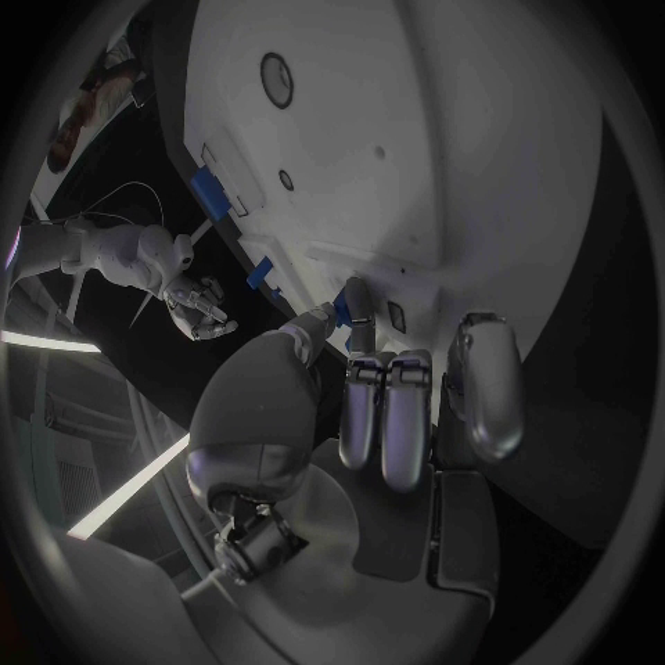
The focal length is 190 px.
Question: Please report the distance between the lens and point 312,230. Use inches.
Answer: That's 4.8 inches.

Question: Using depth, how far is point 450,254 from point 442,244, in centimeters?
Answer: Around 0.7 centimeters, point to point.

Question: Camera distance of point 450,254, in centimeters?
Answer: Roughly 6.9 centimeters.

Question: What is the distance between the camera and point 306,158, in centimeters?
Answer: About 7.6 centimeters.

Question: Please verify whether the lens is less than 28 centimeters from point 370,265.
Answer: Yes

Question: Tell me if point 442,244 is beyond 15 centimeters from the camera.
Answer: No

